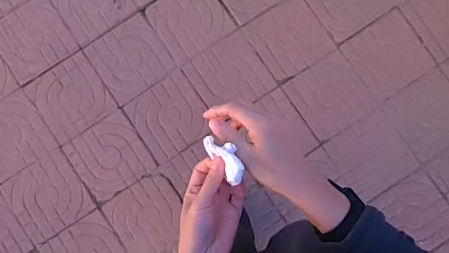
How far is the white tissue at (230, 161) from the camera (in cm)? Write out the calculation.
Edges: (207, 135), (241, 182)
Real size ≈ 6.1 cm
Apparent size = √((241 − 207)² + (182 − 135)²) = 58 px
Focal length ≈ 410 px
Distance = focal length × real size ÷ apparent size = 410 × 6.1 ÷ 58 = 43.1 cm
